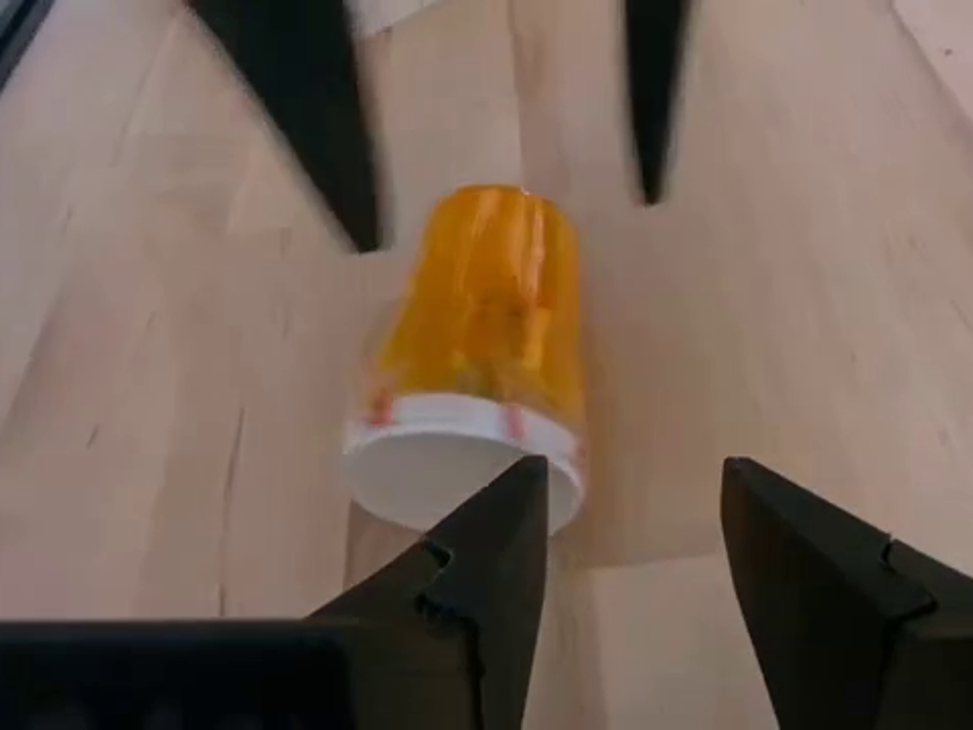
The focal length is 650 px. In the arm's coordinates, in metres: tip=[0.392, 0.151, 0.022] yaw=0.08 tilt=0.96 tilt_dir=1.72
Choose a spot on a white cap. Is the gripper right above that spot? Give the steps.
White cap: pixel (430, 469)
Going straight down, the gripper lands at: (644, 541)
Offset right in the image ~ -0.034 m
Offset up in the image ~ 0.001 m
Image right, in the arm's axes = (cos(yaw), sin(yaw)) = (cos(0.08), sin(0.08)) = (0.997, 0.080)
Image up, in the arm's axes = (-sin(yaw), cos(yaw)) = (-0.080, 0.997)
Move = offset right * image right + offset up * image up = -0.034 * (0.997, 0.080) + 0.001 * (-0.080, 0.997) = (-0.034, -0.002) m
New position = tip + move = (0.392, 0.151) + (-0.034, -0.002) = (0.358, 0.149) m
Distance to move = sqrt((-0.034)**2 + (-0.002)**2) = 0.034 m
Lined up (within 0.02 m)? 0.034 >= 0.02, so no
